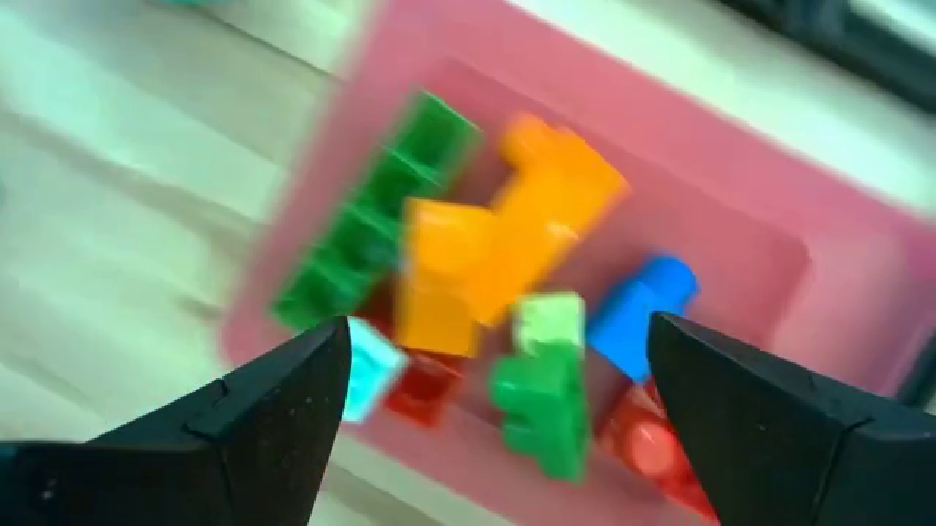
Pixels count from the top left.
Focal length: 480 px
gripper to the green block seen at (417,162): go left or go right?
left
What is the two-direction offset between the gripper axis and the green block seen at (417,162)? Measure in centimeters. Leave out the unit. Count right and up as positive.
(-3.3, 2.1)
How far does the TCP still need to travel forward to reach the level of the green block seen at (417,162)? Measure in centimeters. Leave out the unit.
12.7
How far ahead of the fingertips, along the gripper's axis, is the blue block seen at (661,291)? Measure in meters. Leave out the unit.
0.110
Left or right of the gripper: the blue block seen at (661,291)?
right
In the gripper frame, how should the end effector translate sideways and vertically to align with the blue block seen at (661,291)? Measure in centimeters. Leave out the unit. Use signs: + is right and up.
(8.2, -3.7)
